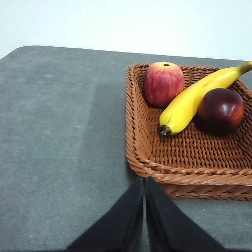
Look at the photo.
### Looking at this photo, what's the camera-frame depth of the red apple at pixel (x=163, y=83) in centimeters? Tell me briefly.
That's 37.7 centimetres.

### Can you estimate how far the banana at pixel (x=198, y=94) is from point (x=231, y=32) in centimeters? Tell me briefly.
It's about 41.8 centimetres.

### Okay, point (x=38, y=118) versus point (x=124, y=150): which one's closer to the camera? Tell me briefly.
It's point (x=124, y=150).

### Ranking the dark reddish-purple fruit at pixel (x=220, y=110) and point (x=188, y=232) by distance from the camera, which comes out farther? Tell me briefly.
Farther: the dark reddish-purple fruit at pixel (x=220, y=110)

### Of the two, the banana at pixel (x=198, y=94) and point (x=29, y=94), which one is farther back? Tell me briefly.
Point (x=29, y=94) is the farther one.

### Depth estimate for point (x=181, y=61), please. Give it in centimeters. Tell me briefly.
I'd estimate 67.2 centimetres.

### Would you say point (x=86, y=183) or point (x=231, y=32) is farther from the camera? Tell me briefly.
Point (x=231, y=32) is farther.

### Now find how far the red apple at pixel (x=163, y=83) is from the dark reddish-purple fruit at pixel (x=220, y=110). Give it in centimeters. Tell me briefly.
I get 10.2 centimetres.

